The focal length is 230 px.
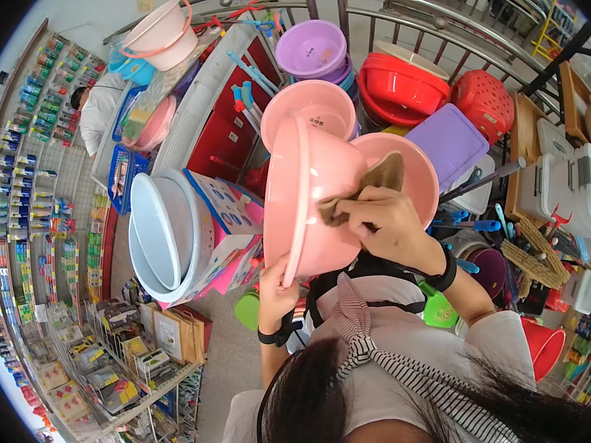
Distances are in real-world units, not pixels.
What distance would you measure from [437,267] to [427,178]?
0.467 metres

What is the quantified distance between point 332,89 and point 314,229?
0.606 metres

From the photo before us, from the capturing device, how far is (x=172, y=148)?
2.745 ft

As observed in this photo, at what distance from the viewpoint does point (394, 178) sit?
1.142 feet

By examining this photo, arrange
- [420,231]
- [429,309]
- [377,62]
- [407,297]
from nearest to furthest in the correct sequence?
1. [420,231]
2. [407,297]
3. [377,62]
4. [429,309]

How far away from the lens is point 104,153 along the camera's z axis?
96.3 cm

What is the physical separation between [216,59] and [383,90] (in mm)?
751

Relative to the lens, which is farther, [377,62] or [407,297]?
[377,62]

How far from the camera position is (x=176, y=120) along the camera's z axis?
2.624 ft

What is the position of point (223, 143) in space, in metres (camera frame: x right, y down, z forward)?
(-0.398, -0.429, 1.155)

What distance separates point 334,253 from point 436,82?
0.783m

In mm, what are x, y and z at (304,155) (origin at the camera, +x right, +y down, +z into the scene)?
(11, -82, 272)

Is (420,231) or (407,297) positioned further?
(407,297)

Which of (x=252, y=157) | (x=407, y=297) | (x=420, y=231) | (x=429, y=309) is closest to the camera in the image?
(x=420, y=231)

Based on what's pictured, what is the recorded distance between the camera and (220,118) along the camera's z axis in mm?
1024

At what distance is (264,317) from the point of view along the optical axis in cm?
33.0

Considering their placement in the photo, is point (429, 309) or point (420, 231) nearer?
point (420, 231)

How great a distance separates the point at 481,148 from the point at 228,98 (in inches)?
47.19

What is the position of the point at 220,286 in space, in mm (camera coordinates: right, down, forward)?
(-346, 298, 971)

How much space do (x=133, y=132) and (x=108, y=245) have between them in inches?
67.83

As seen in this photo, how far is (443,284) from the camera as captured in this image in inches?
9.48

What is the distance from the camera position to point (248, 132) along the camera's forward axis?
130.4 centimetres

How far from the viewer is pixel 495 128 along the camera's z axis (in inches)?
24.78
